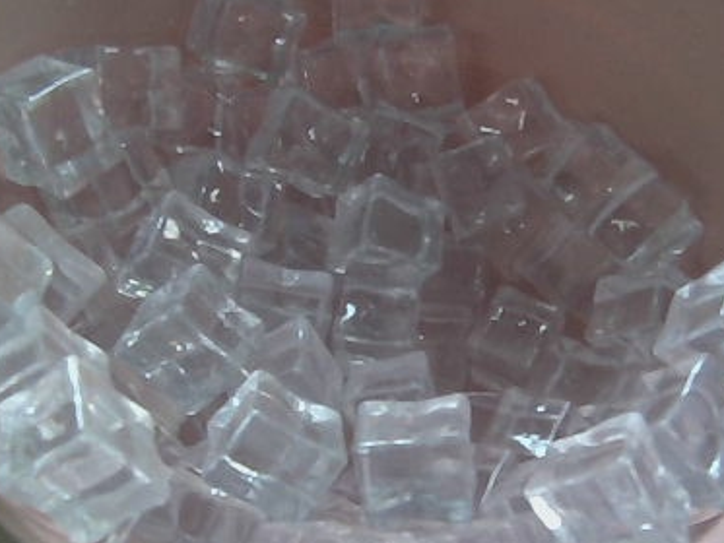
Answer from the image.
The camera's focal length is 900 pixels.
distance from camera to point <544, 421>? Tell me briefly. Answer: Relative to the camera, point <544, 421> sits at a depth of 23.1cm.
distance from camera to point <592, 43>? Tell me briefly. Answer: Relative to the camera, point <592, 43> sits at a depth of 25.2cm.
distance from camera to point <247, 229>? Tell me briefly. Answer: Relative to the camera, point <247, 229> sits at a depth of 23.4cm.
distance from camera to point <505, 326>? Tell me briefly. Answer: Relative to the camera, point <505, 326> sits at a depth of 24.4cm.
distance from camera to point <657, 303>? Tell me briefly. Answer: Relative to the camera, point <657, 303> sits at a depth of 22.4cm.
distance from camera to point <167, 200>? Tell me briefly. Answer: Relative to the camera, point <167, 200> sits at a depth of 22.5cm.
